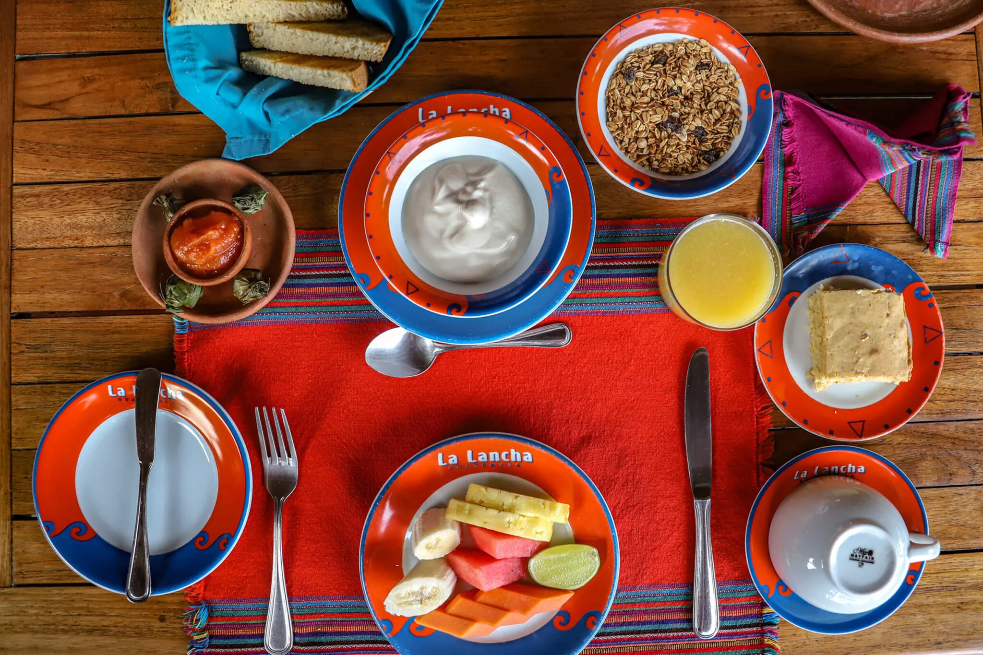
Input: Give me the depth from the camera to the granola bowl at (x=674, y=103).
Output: 59.0 centimeters
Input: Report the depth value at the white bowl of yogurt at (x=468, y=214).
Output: 53.8 centimeters
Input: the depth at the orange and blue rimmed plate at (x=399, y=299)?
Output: 57.0 centimeters
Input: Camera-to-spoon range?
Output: 60.5 centimeters
